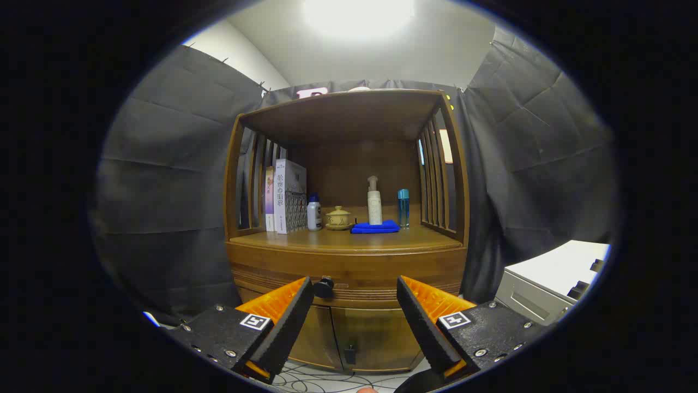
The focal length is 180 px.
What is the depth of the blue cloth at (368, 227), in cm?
50.9
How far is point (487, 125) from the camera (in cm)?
86.5
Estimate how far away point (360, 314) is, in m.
0.30
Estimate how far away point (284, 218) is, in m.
0.48
